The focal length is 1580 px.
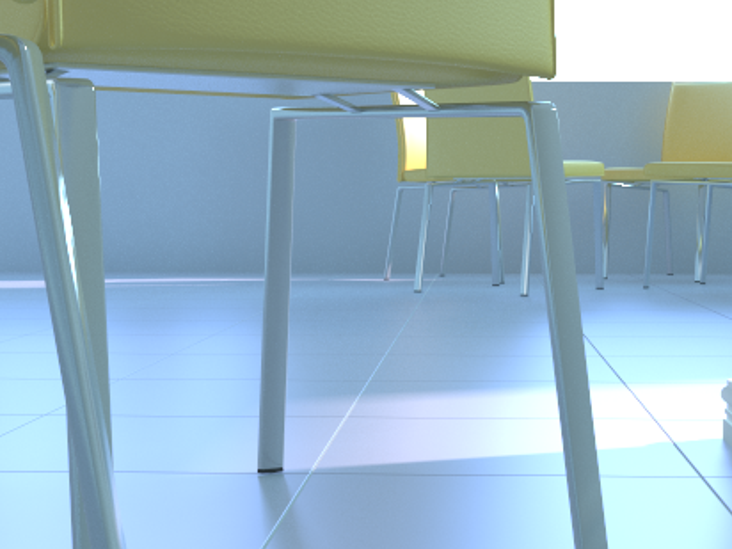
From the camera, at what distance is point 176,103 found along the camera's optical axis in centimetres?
592

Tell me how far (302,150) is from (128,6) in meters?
5.01

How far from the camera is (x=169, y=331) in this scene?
3099mm

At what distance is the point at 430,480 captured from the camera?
139cm

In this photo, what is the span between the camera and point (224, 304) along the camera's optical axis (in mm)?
3955

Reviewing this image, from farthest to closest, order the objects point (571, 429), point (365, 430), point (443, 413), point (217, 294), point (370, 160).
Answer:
point (370, 160) > point (217, 294) > point (443, 413) > point (365, 430) > point (571, 429)

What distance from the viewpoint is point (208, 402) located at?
6.44ft

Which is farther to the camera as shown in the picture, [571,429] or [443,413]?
[443,413]

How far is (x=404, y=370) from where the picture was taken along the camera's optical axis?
2347mm

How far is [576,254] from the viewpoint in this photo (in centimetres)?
584

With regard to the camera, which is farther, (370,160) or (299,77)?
(370,160)

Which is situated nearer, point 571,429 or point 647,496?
point 571,429

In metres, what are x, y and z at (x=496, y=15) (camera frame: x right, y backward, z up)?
(0.09, -1.03, 0.17)

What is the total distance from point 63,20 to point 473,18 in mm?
274

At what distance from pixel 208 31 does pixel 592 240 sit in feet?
16.4

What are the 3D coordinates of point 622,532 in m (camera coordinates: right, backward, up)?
(0.19, -1.17, -0.19)

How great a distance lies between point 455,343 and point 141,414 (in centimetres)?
105

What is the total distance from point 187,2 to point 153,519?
47 cm

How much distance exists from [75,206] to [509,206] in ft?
16.5

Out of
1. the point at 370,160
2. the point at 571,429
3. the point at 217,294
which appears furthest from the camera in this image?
the point at 370,160

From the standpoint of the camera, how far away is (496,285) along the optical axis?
16.1 ft

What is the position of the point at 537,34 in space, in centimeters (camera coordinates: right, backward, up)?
(12, -106, 16)

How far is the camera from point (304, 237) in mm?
5908
